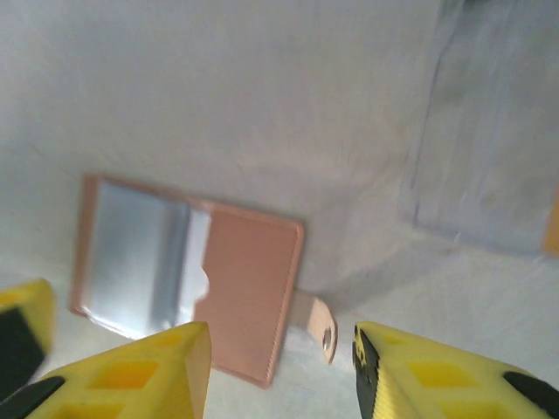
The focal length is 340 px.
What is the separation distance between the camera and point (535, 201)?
0.170 meters

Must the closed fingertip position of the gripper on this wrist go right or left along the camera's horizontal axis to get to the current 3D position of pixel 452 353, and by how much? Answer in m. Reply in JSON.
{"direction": "right", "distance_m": 0.036}

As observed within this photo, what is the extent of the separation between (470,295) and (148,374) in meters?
0.171

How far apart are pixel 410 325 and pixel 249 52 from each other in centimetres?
18.4

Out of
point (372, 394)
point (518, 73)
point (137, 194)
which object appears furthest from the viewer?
point (137, 194)

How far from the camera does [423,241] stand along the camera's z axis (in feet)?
0.609

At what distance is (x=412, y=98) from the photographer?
18.3 centimetres

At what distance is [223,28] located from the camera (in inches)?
8.25

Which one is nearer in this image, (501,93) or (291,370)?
(501,93)

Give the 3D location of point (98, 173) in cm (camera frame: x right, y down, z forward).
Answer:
(-12.5, -2.7, 24.2)

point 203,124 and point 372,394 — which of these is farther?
point 203,124

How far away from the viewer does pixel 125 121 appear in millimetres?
233

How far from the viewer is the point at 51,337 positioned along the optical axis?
0.587 ft

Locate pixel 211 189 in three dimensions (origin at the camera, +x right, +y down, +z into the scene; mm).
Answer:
(-40, -13, 218)

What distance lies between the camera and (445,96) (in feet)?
0.585

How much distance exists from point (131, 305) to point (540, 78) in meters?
0.275

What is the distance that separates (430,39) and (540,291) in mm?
141

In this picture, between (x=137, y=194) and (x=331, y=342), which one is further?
(x=137, y=194)

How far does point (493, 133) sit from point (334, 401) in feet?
0.570

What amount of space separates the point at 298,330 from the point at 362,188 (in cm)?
9.3

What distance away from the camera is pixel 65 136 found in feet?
0.812

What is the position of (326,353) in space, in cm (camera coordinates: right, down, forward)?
(2.9, 8.2, 19.7)

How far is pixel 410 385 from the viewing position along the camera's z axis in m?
0.060

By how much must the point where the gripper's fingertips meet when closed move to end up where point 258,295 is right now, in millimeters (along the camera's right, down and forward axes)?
(-12, 17, 119)

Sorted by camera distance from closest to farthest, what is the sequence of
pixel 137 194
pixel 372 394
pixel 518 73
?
pixel 372 394, pixel 518 73, pixel 137 194

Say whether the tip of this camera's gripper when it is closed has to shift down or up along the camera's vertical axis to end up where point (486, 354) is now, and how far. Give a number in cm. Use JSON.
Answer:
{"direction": "down", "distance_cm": 4.2}

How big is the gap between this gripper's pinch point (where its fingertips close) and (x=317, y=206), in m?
0.116
